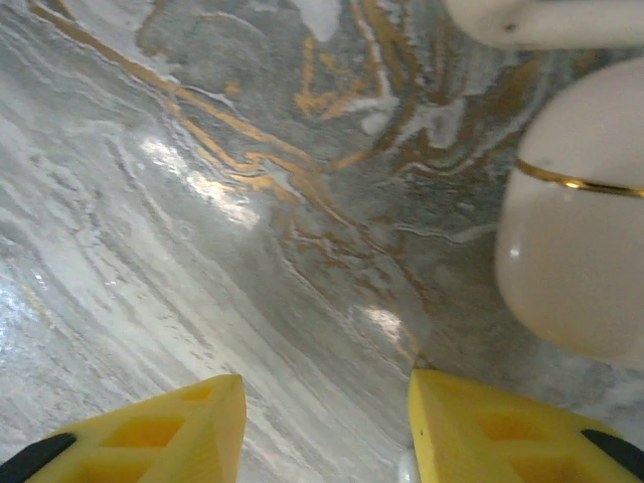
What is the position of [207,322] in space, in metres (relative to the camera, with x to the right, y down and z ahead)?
(-0.030, 0.021, 0.100)

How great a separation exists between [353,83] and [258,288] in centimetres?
5.0

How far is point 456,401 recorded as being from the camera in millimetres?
73

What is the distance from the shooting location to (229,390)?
8.2 centimetres

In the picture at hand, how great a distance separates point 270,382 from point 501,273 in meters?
0.07

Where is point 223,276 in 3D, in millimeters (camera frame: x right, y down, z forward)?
(-24, 8, 93)

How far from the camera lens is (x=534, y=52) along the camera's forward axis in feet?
0.20

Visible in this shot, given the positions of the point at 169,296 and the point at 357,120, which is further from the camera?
the point at 169,296

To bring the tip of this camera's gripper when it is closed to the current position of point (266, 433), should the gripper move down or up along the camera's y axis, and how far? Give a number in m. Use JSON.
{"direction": "down", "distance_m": 0.020}

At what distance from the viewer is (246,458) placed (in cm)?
11.9

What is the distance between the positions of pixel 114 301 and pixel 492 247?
0.312 feet

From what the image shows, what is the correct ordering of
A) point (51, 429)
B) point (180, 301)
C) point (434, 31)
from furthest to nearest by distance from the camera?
point (51, 429)
point (180, 301)
point (434, 31)

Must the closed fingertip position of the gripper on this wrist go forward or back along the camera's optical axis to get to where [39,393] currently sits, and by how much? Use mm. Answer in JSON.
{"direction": "forward", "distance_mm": 37}

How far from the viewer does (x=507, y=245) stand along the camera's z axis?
61 millimetres

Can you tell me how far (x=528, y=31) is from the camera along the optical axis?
0.06m

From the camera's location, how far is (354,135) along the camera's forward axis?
0.07 metres

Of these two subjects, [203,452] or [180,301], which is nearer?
[203,452]

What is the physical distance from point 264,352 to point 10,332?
85 millimetres

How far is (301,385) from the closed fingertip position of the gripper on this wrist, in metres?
0.01

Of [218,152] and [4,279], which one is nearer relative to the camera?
[218,152]

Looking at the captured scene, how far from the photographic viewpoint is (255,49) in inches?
2.80

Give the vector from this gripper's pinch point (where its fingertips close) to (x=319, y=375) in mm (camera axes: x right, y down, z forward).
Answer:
(-2, -2, 6)

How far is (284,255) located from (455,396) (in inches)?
1.78

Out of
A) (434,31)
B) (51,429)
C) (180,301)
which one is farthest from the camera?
(51,429)

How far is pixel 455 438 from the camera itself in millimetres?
63

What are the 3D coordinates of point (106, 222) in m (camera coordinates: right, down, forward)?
(-0.053, -0.005, 0.095)

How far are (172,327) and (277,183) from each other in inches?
2.04
